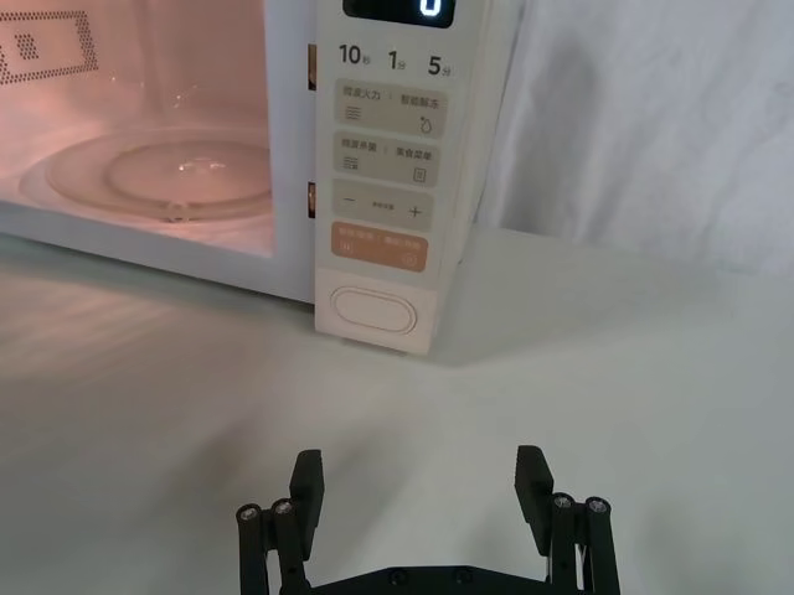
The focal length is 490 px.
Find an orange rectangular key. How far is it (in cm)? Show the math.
Location: (379, 246)
Edges: (332, 237), (426, 256)
Size in the image = √((426 − 332)² + (256 − 237)²) = 96 px
True size ≈ 5.8 cm
Depth = focal length × true size ÷ size in the image = 490 × 5.8 ÷ 96 = 29.6 cm
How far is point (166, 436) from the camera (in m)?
0.274
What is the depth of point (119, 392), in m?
0.296
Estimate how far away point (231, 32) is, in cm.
55.8
